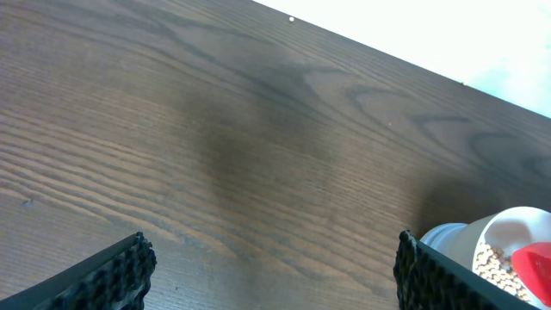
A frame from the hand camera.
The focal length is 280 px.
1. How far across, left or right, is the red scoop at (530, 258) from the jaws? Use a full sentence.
The left-right offset of the red scoop at (530, 258) with respect to the end effector is 0.235 m to the right.
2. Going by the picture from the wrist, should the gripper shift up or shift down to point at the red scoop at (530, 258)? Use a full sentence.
In my own camera frame, to point at the red scoop at (530, 258) I have to go down.
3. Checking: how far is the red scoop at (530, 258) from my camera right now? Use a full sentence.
The camera's distance to the red scoop at (530, 258) comes out to 0.257 m.
